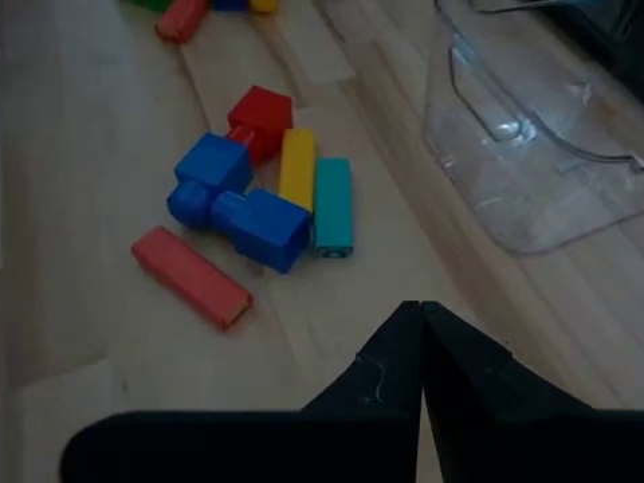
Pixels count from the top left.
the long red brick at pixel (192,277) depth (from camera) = 9.8in.
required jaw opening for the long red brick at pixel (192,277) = 1.0in.
